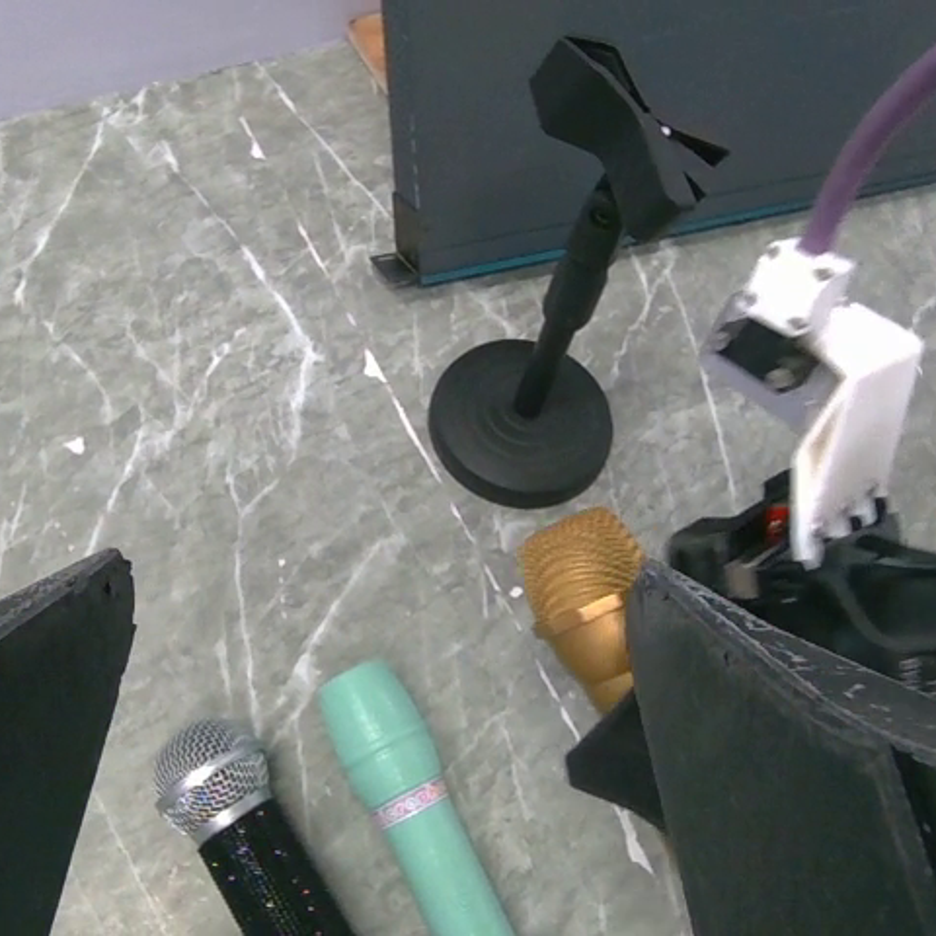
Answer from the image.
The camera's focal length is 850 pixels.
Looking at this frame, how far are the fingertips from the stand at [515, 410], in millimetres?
349

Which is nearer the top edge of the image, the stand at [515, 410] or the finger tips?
the stand at [515, 410]

